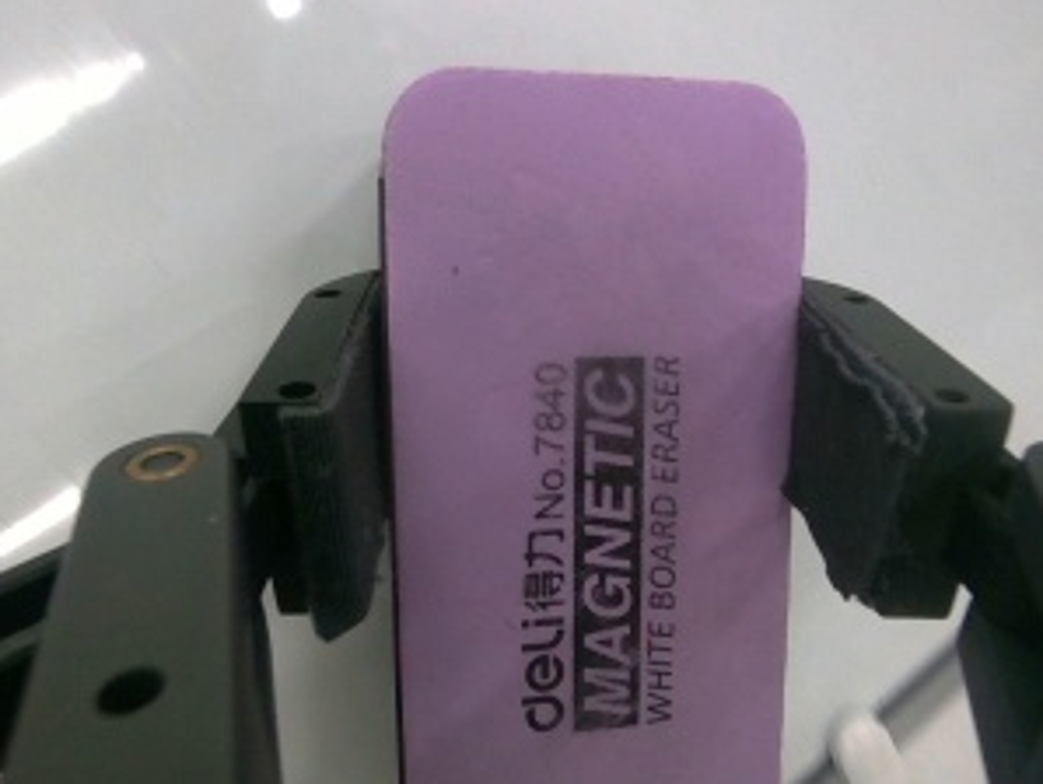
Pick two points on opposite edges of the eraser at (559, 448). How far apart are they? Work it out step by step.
Real span ~ 5.3 cm
Endpoints: (393, 448), (785, 448)
Span in pixels = 785 - 393 = 392 px
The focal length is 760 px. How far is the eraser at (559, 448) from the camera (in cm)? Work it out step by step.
Depth = focal length * real span / span in pixels = 760 * 5.3 / 392 = 10.3 cm
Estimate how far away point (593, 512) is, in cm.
10.2
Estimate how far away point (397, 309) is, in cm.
9.6
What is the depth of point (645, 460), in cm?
10.2
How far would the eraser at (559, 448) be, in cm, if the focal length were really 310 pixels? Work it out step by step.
Depth = focal length * real span / span in pixels = 310 * 5.3 / 392 = 4.2 cm
